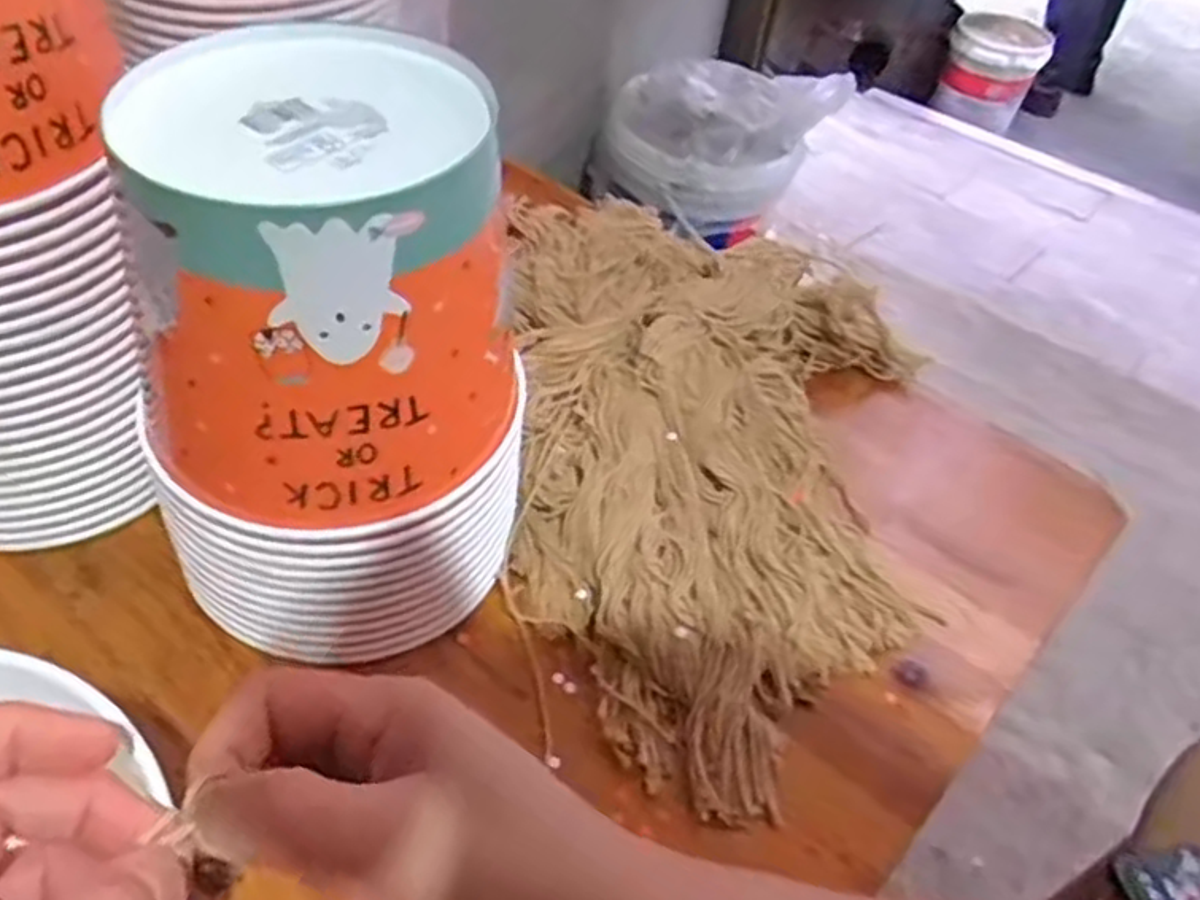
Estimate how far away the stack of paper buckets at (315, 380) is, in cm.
38.3
